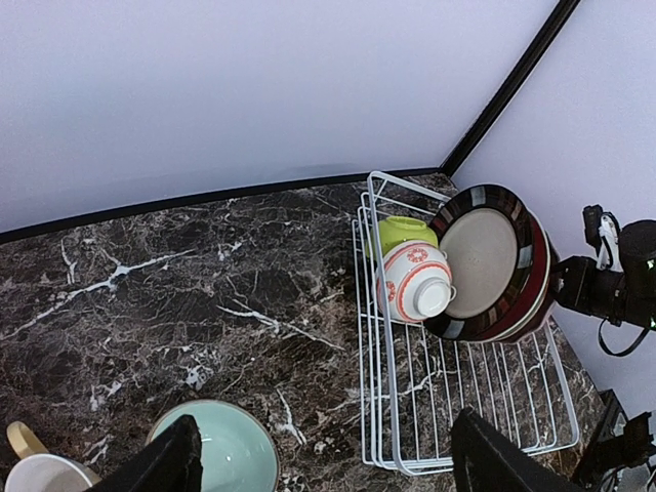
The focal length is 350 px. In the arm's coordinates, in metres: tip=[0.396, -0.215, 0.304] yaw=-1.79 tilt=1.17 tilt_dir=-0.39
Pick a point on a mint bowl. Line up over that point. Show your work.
Mint bowl: at (220, 451)
Spot straight below the gripper: (224, 474)
Offset right in the picture ≈ -0.005 m
Offset up in the picture ≈ 0.023 m
Picture right, in the arm's axes = (cos(yaw), sin(yaw)) = (cos(-1.79), sin(-1.79)) = (-0.217, -0.976)
Picture up, in the arm's axes = (-sin(yaw), cos(yaw)) = (0.976, -0.217)
Move = offset right × picture right + offset up × picture up = -0.005 × (-0.217, -0.976) + 0.023 × (0.976, -0.217) = (0.024, 0.000) m
Goal = tip + move = (0.396, -0.215) + (0.024, 0.000) = (0.420, -0.215) m
Length of the move = √(0.024² + 0.000²) = 0.024 m
Lined up to begin with (within 0.02 m)? 0.024 ≥ 0.02, so no
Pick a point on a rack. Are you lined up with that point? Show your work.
Rack: at (410, 410)
Spot straight below the gripper: (224, 474)
Offset right in the picture ≈ 0.234 m
Offset up in the picture ≈ 0.093 m
Picture right, in the arm's axes = (cos(yaw), sin(yaw)) = (cos(-1.79), sin(-1.79)) = (-0.217, -0.976)
Picture up, in the arm's axes = (-sin(yaw), cos(yaw)) = (0.976, -0.217)
Move = offset right × picture right + offset up × picture up = 0.234 × (-0.217, -0.976) + 0.093 × (0.976, -0.217) = (0.040, -0.249) m
Goal = tip + move = (0.396, -0.215) + (0.040, -0.249) = (0.436, -0.464) m
Length of the move = √(0.040² + (-0.249)²) = 0.252 m
Lined up (within 0.02 m)? 0.252 ≥ 0.02, so no
